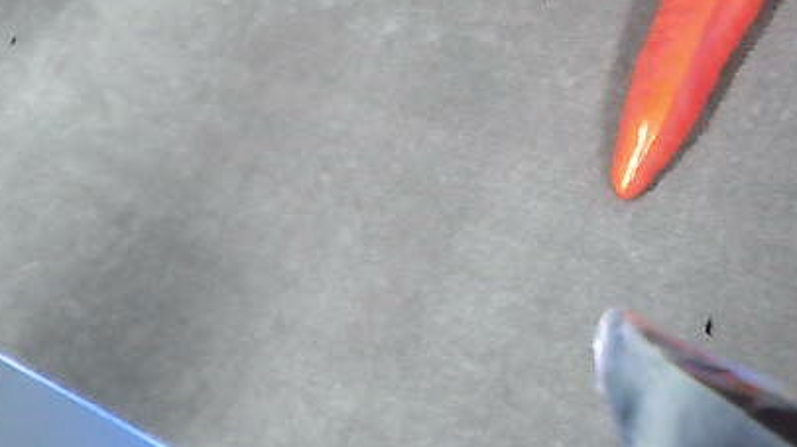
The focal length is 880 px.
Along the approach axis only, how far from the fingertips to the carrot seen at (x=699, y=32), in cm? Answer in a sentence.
The along-axis distance from the fingertips to the carrot seen at (x=699, y=32) works out to 22.2 centimeters.

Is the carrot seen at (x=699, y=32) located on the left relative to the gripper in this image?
No

